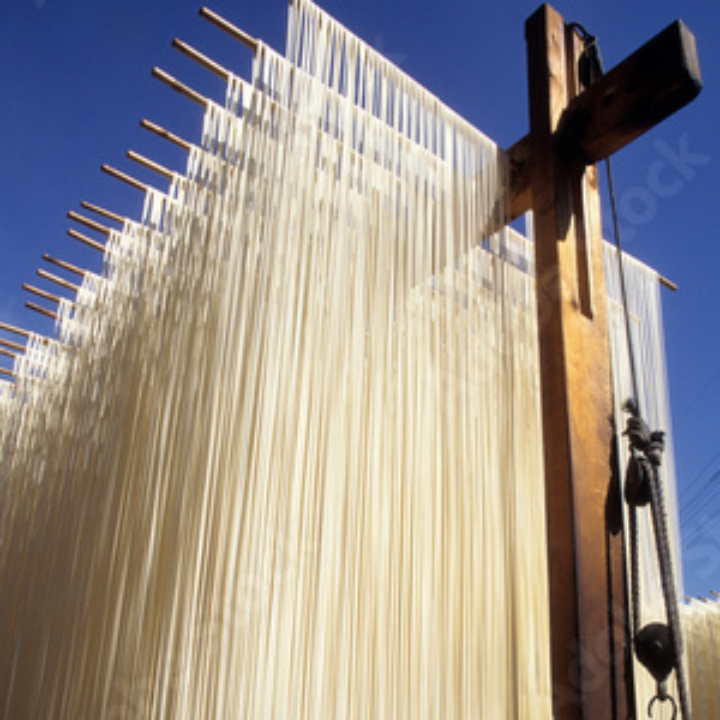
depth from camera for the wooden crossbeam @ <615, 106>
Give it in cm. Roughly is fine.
About 139 centimetres.
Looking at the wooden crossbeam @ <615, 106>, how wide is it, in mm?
Roughly 114 millimetres.
